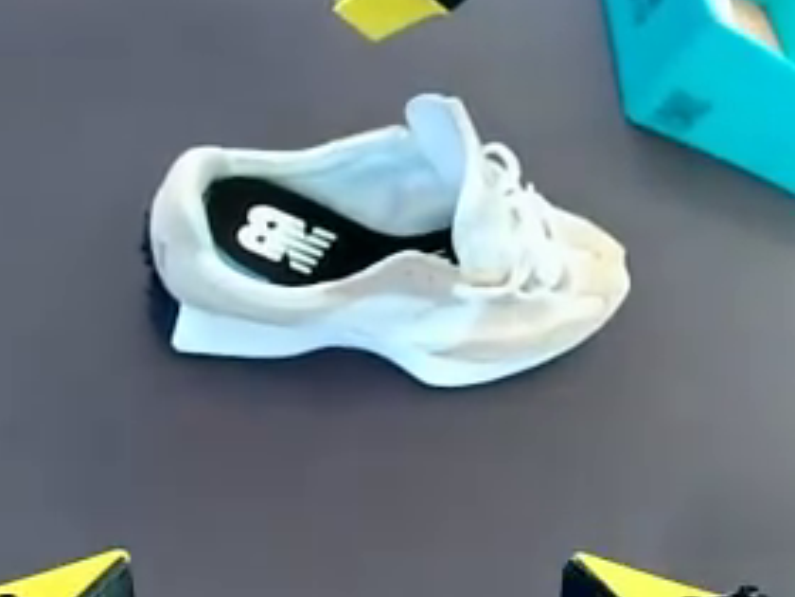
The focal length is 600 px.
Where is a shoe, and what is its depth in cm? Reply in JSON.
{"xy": [384, 308], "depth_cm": 28.8}
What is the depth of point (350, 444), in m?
0.344
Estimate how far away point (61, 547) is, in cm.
29.8
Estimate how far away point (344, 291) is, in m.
0.272
